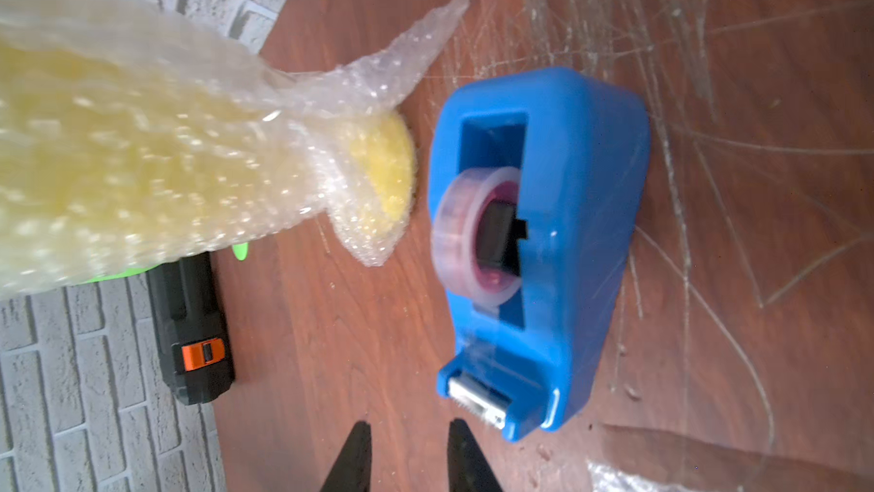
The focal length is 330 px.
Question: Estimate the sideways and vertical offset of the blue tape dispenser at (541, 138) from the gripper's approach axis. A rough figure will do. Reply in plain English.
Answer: Move the gripper 0.03 metres right and 0.08 metres up.

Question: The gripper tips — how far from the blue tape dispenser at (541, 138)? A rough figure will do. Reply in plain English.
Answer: Estimated at 0.09 metres.

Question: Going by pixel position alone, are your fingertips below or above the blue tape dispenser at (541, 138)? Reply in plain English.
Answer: In the picture, the fingertips are below the blue tape dispenser at (541, 138).

